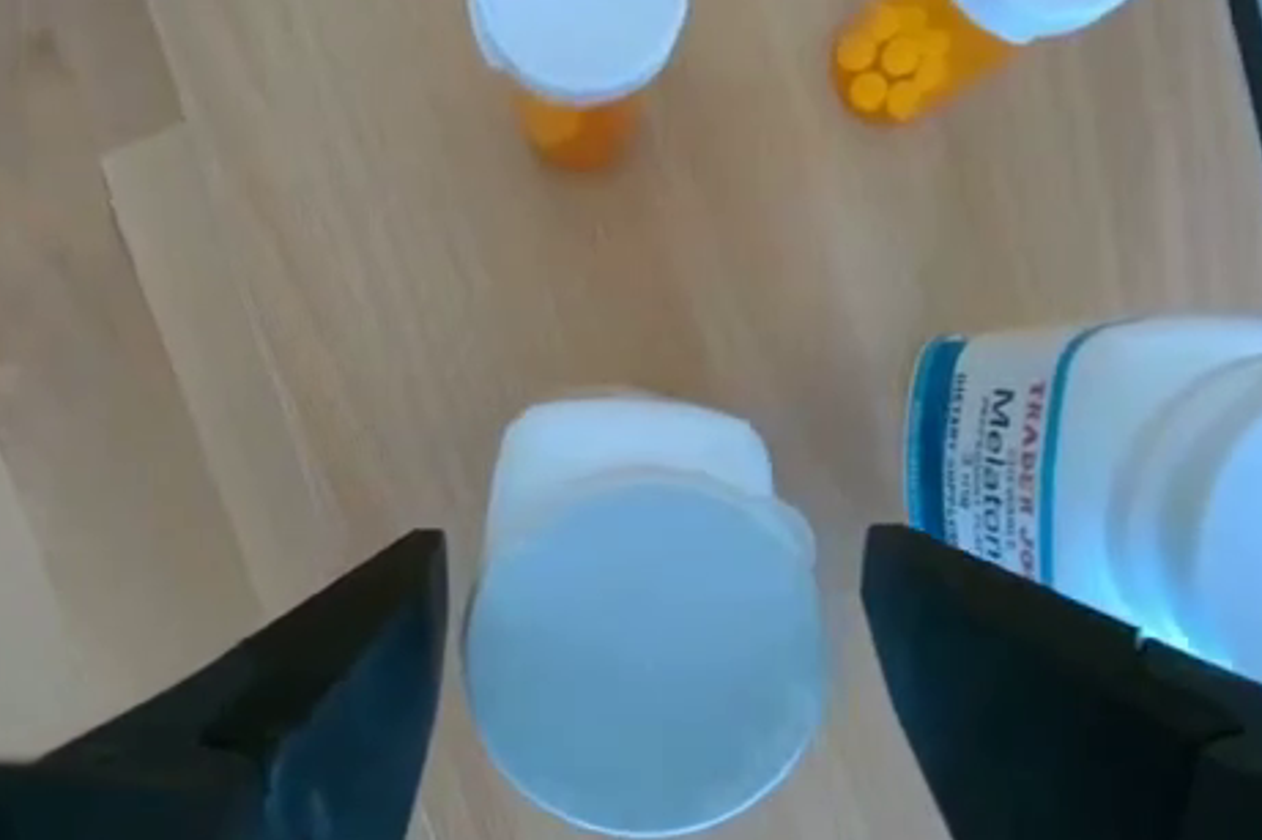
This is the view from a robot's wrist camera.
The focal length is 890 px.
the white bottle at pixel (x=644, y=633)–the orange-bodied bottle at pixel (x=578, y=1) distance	2.7 inches
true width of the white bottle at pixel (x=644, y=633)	1.3 inches
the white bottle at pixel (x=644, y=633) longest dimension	1.8 inches
